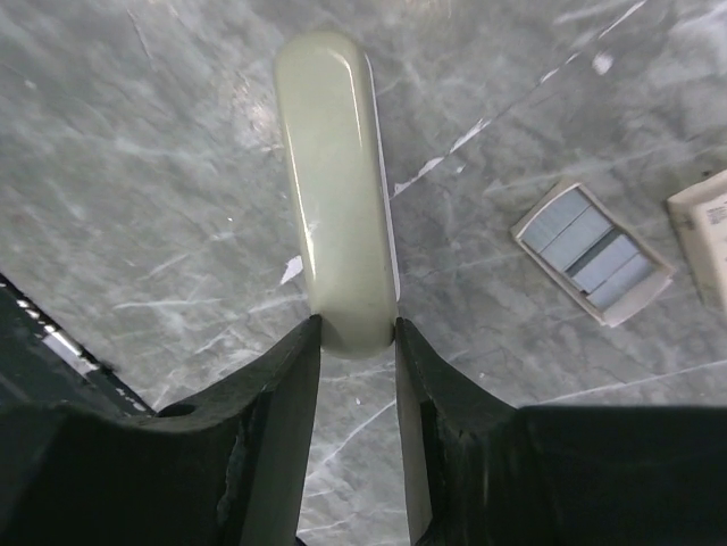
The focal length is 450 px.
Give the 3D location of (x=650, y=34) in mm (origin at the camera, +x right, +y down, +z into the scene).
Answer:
(97, -82, 154)

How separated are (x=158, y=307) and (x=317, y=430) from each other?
0.098 m

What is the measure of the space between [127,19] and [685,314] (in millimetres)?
254

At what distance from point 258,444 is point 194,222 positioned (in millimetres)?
141

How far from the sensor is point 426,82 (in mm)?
165

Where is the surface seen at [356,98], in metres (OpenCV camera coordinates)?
(-0.005, -0.050, 0.129)

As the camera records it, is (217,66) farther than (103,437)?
Yes

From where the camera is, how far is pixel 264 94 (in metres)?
0.171

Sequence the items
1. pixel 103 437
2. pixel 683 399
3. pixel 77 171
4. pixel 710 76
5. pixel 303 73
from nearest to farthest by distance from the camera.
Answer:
pixel 103 437
pixel 303 73
pixel 710 76
pixel 77 171
pixel 683 399

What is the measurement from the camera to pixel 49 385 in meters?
0.227

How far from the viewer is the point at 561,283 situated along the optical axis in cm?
17.9

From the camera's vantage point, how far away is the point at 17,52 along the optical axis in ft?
0.561

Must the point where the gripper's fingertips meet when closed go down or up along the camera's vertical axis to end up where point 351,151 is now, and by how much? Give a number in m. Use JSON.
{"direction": "up", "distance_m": 0.054}

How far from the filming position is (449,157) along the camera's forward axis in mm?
174

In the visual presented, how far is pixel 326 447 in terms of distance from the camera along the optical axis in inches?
9.11

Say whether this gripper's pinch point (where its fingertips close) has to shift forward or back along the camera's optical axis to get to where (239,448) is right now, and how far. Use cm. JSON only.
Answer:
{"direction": "back", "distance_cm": 8.6}

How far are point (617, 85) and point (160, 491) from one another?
0.183 meters

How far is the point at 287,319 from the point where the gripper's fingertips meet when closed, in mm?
65

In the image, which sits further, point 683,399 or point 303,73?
point 683,399

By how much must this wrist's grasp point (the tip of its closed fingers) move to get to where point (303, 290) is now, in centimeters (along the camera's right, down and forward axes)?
(-2.5, -1.0, 5.0)

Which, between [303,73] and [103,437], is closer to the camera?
[103,437]

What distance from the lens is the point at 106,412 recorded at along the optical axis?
0.756 ft

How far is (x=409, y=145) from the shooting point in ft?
0.569

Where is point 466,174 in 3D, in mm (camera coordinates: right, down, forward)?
(37, -38, 176)

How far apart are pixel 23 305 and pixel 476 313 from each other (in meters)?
0.213

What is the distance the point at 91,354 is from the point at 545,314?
218 millimetres

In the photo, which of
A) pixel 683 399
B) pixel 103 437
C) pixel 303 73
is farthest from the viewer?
pixel 683 399
